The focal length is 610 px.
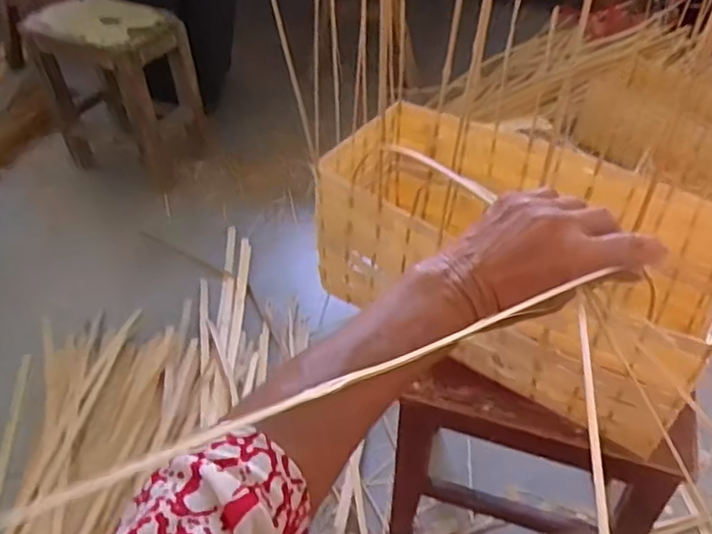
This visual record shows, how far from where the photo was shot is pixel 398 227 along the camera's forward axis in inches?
24.47

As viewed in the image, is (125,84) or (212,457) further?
(125,84)

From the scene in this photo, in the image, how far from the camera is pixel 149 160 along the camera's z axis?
151.7cm

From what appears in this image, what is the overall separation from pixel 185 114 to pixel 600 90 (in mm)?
1118

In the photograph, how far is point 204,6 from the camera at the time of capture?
1.661 metres

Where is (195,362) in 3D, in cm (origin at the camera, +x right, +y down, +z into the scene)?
(-29.7, 17.7, 114.3)

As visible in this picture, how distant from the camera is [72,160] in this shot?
1.665 metres

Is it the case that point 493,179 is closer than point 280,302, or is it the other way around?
point 493,179

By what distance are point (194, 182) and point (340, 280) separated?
994 millimetres

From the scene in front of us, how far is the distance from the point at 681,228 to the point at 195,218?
1155 millimetres

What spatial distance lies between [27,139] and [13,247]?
326 mm

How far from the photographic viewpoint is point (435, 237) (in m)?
0.598

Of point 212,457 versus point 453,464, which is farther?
point 453,464

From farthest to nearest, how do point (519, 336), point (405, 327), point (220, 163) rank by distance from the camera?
point (220, 163) > point (519, 336) > point (405, 327)

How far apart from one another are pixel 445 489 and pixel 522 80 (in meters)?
1.503

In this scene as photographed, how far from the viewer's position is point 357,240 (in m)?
0.691

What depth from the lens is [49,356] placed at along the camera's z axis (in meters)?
1.195

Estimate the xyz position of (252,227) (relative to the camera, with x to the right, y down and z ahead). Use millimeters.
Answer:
(-245, -93, 1467)

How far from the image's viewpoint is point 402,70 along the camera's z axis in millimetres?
1942

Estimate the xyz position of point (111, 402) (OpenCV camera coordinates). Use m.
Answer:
(-0.430, 0.239, 1.092)

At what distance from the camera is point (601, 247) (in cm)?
36.4

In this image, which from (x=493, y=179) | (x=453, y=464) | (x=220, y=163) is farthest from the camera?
(x=220, y=163)

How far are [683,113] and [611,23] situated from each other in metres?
0.814
